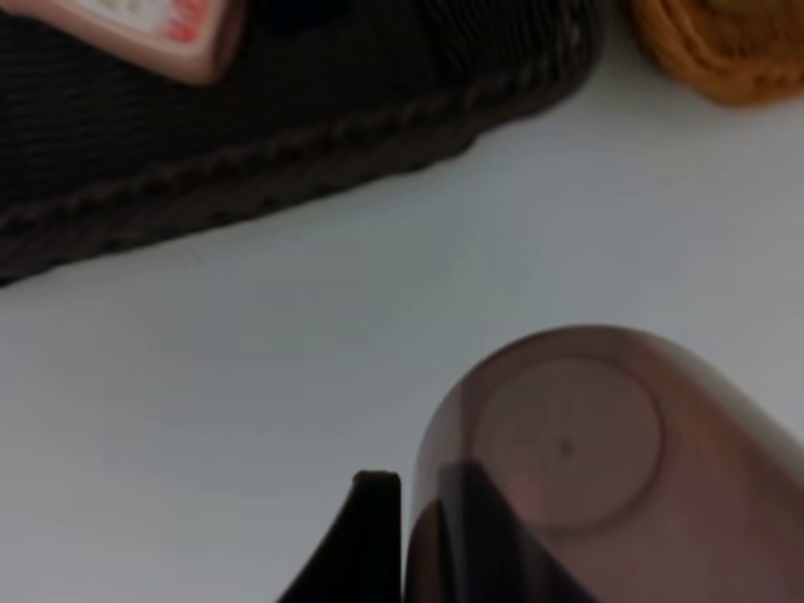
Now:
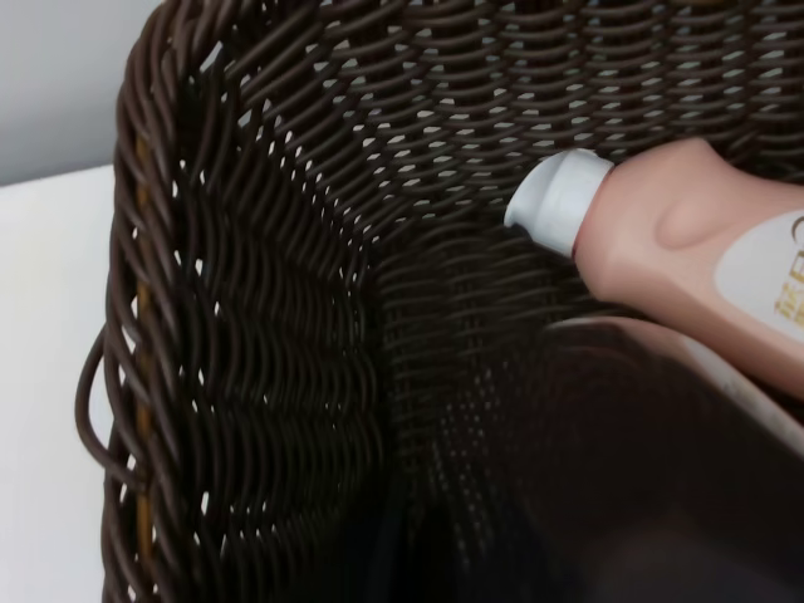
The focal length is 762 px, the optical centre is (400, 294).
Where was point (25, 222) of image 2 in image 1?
out of view
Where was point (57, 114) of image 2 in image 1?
out of view
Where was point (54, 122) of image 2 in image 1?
out of view
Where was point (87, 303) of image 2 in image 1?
out of view
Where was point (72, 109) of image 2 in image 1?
out of view
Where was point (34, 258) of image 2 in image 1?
out of view
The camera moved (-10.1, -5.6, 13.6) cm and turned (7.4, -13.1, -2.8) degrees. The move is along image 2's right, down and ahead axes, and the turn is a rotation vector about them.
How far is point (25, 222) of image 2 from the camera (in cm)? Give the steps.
Match in image 1: out of view, so can't triangulate
Depth ≈ 30.5 cm
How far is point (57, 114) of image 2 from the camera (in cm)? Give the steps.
Match in image 1: out of view, so can't triangulate
Depth ≈ 32.9 cm
